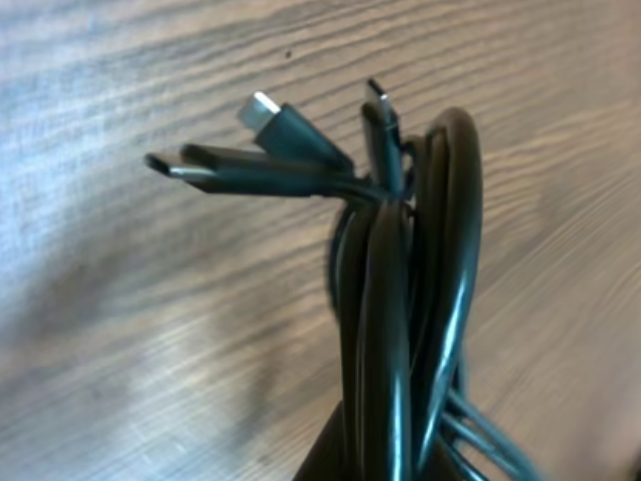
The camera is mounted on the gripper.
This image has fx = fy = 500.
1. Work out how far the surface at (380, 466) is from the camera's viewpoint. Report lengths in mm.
61 mm.
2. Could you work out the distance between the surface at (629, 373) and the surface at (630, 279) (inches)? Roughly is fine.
4 in.
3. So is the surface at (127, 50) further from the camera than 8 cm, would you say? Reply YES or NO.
YES.
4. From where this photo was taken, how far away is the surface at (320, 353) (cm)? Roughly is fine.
26 cm.
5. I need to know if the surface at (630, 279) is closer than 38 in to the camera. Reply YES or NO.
YES.
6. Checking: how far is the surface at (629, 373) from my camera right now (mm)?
467 mm.
